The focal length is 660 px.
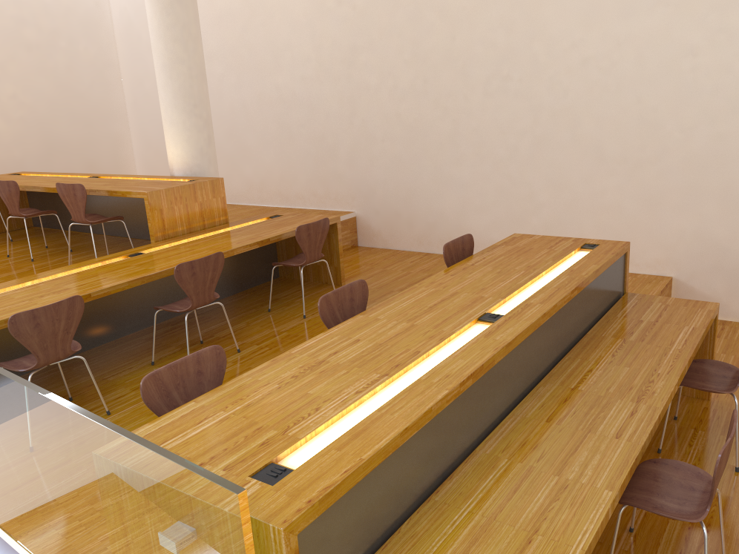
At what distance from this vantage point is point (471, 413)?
7.96 ft

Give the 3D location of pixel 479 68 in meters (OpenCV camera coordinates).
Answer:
(0.97, -1.84, 5.80)

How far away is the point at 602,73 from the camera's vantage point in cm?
523

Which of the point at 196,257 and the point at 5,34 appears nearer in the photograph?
the point at 196,257

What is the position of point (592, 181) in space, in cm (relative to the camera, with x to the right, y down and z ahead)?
(186, -80, 549)

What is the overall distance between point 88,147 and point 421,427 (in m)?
7.60

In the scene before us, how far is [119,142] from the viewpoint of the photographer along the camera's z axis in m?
8.72

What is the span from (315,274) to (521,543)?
405 centimetres

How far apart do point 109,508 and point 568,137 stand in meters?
4.71

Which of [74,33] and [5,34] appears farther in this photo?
[74,33]

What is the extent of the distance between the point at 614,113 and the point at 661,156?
0.50 m

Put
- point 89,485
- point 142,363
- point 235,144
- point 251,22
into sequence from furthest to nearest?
point 235,144 → point 251,22 → point 142,363 → point 89,485

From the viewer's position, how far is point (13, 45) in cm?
749

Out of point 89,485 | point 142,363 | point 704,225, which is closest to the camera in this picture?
point 89,485

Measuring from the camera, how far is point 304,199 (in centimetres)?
737

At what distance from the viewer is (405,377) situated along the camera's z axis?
241 centimetres

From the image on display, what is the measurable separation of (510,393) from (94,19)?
25.5 ft

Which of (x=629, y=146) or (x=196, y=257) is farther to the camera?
(x=629, y=146)

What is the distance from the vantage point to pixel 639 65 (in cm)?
505

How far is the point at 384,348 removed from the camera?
104 inches

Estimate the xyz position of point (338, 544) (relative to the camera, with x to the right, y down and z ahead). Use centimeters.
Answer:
(-8, 73, 180)

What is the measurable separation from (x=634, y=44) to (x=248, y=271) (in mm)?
3612

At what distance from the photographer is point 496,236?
20.1 feet
